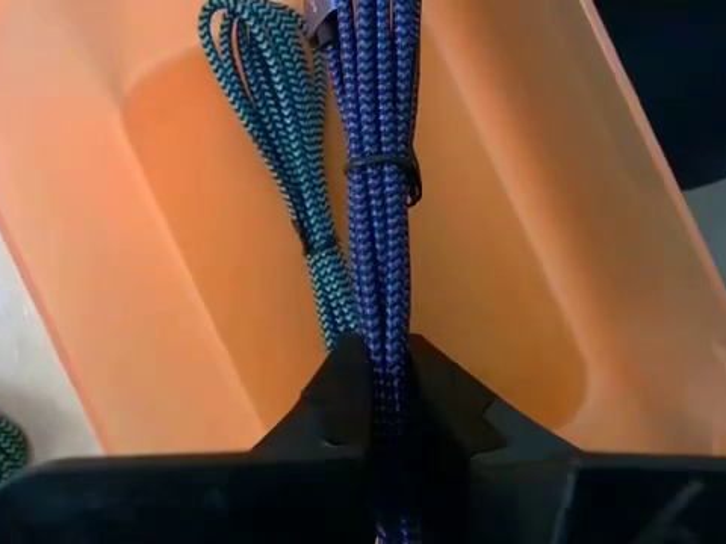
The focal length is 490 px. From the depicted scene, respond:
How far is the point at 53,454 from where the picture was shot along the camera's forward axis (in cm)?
16.6

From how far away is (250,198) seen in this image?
16.7 cm

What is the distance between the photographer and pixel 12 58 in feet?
0.542

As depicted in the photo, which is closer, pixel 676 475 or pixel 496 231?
pixel 676 475

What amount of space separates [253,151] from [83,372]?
0.316 feet

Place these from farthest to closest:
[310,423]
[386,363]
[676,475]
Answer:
[386,363] → [310,423] → [676,475]

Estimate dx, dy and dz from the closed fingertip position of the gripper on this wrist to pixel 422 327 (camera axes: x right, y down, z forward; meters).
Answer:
(0.012, -0.001, 0.055)

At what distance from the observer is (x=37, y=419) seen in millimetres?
167

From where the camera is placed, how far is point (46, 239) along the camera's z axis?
0.544 feet

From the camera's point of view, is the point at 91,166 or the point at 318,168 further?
the point at 91,166

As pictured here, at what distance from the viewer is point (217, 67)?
143 millimetres

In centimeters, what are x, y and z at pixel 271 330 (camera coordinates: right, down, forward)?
(-3.1, 2.0, 16.7)

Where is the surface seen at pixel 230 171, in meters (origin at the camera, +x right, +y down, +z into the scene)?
(-0.045, -0.034, 0.167)

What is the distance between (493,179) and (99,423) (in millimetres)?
160

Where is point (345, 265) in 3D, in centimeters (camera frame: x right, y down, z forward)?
(-0.5, -0.2, 14.0)

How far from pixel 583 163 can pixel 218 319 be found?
0.134 meters

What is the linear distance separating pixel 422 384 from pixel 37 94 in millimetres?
169

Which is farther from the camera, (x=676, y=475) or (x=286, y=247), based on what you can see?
(x=286, y=247)

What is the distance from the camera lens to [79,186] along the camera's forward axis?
166 mm

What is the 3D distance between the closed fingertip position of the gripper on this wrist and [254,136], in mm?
78

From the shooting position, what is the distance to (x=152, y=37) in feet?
0.545

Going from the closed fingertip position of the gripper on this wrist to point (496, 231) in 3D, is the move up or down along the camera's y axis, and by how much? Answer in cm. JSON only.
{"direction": "up", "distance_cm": 3.3}

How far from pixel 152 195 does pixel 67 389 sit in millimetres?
74

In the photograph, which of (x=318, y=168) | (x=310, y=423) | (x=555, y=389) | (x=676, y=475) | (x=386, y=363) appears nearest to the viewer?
(x=676, y=475)

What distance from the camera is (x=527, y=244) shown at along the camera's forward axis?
0.165 metres

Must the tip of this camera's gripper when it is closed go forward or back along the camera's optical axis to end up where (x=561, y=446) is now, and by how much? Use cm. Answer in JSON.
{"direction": "back", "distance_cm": 4.6}

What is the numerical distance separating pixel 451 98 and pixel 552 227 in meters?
0.055
